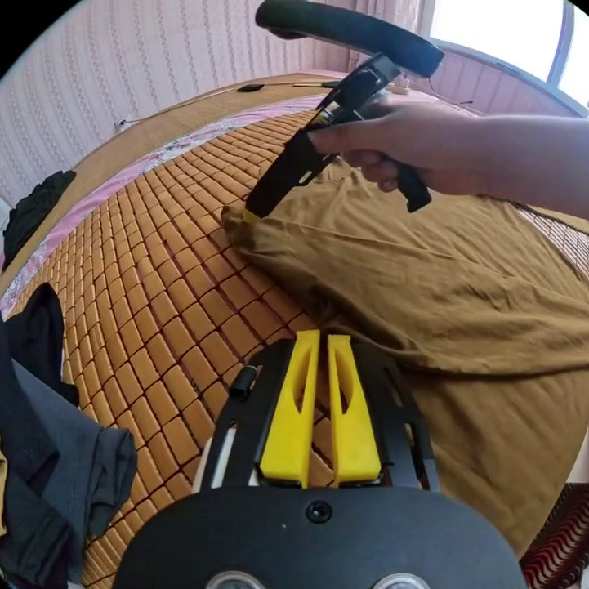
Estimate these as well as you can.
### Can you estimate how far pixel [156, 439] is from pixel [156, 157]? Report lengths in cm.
59.4 centimetres.

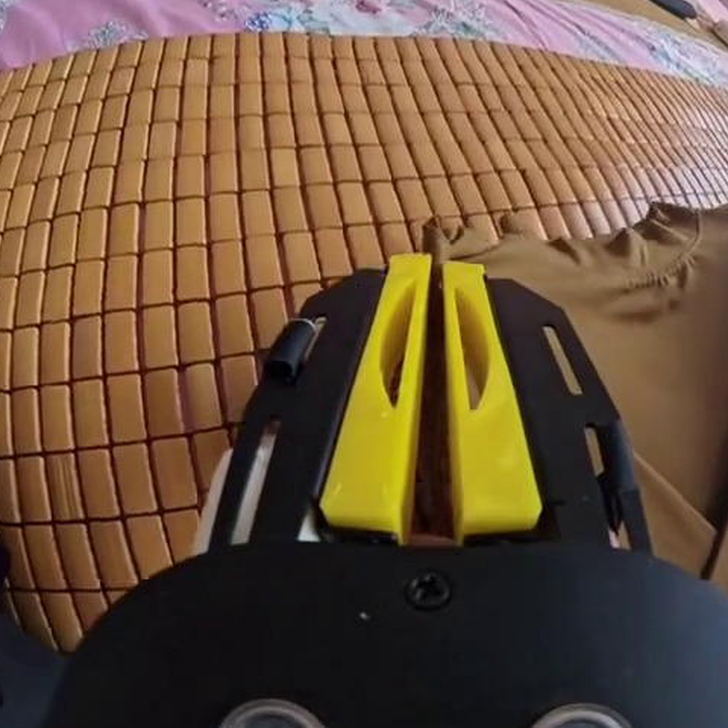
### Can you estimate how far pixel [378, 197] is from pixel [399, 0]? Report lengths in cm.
29.7 centimetres.

